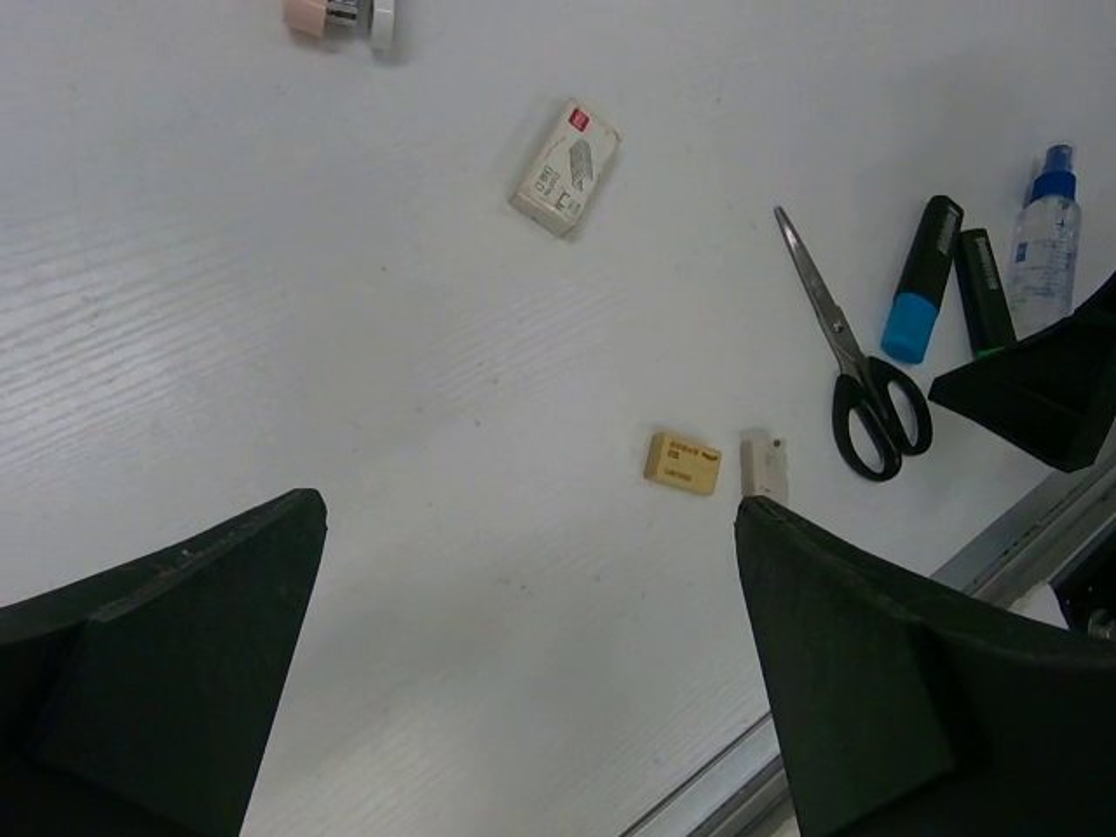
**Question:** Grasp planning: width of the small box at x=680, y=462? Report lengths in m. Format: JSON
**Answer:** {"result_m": 0.023}

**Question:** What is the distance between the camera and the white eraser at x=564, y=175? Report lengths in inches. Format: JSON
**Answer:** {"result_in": 11.7}

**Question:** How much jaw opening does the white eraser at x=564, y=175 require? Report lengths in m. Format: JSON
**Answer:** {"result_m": 0.029}

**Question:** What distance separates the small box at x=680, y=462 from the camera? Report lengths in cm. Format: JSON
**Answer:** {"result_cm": 31.3}

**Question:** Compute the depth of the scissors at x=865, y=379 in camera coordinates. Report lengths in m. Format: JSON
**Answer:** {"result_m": 0.365}

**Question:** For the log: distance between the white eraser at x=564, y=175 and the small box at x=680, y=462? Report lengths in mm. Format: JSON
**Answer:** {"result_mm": 138}

